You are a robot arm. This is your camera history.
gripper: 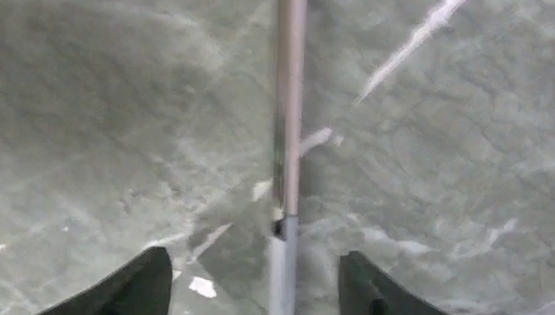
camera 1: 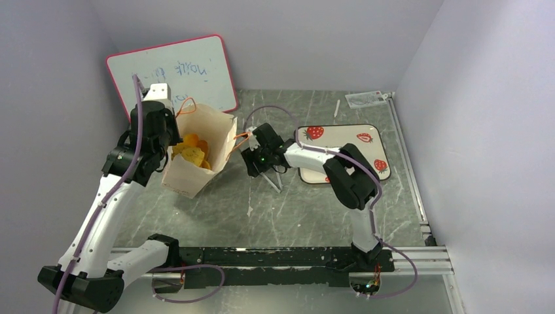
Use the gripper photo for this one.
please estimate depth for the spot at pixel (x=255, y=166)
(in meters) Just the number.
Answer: 0.153
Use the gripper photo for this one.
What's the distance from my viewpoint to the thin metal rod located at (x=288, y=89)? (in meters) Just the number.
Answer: 0.147
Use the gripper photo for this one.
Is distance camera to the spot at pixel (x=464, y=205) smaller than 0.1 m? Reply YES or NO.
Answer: NO
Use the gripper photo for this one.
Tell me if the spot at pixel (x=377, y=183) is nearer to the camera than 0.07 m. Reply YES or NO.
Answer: NO
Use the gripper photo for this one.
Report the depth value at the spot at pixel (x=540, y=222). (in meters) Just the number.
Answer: 0.138
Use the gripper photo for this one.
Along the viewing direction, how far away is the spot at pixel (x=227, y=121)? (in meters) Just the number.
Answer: 0.152
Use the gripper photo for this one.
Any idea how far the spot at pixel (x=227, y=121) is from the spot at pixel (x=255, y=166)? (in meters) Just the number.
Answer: 0.015
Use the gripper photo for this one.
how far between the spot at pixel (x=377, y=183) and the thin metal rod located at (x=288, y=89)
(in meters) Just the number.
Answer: 0.036
